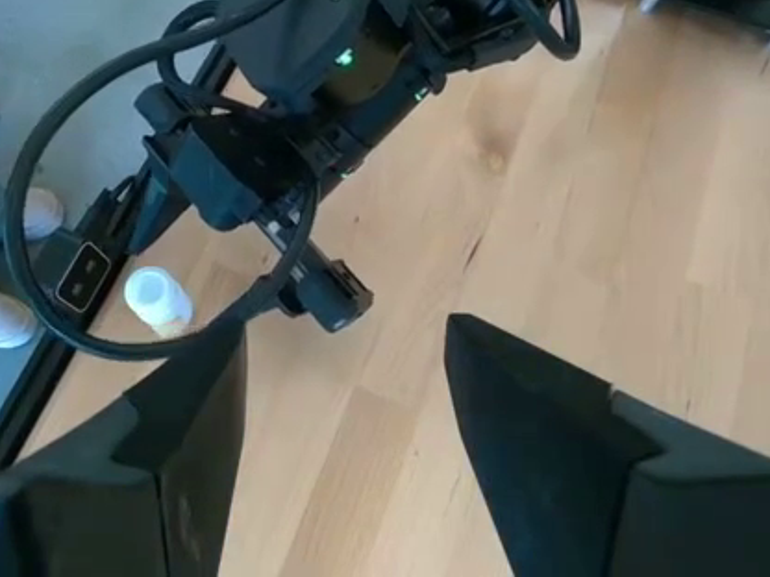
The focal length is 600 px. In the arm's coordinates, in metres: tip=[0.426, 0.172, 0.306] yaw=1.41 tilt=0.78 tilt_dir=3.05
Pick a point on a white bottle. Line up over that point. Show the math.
White bottle: at (158, 300)
Going straight down, the gripper lands at: (347, 459)
Offset right in the picture: about -0.118 m
Offset up in the picture: about 0.091 m
Picture right, in the arm's axes = (cos(yaw), sin(yaw)) = (cos(1.41), sin(1.41)) = (0.160, 0.987)
Picture up, in the arm's axes = (-sin(yaw), cos(yaw)) = (-0.987, 0.160)
Move = offset right * picture right + offset up * picture up = -0.118 * (0.160, 0.987) + 0.091 * (-0.987, 0.160) = (-0.109, -0.102) m
Target = tip + move = (0.426, 0.172) + (-0.109, -0.102) = (0.317, 0.070) m
Length of the move = sqrt((-0.109)^2 + (-0.102)^2) = 0.149 m
Lined up before the move (within 0.02 m)? 0.149 >= 0.02, so no
